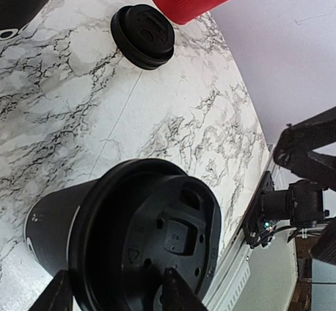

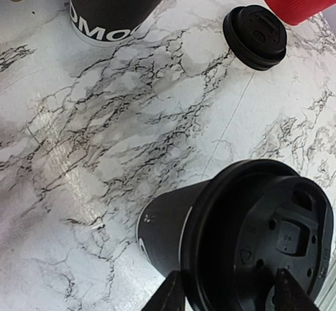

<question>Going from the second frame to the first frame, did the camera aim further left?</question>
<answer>no</answer>
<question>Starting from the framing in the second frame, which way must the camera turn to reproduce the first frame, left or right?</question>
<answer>right</answer>
